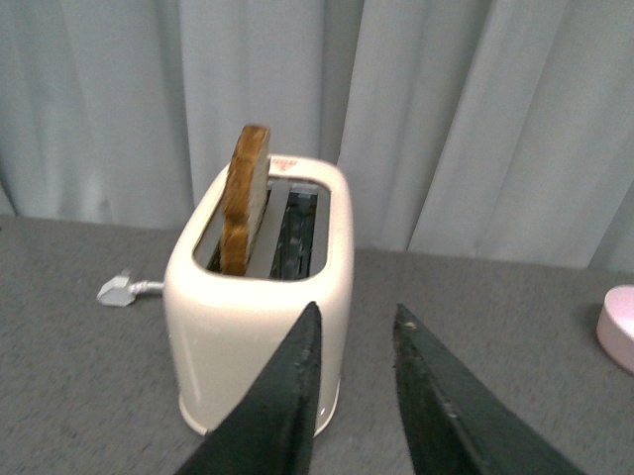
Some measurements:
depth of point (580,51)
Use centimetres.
42.7
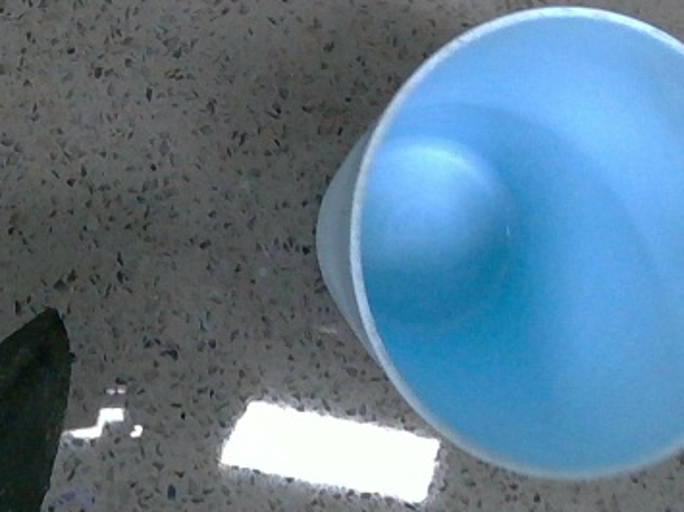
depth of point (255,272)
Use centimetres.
19.8
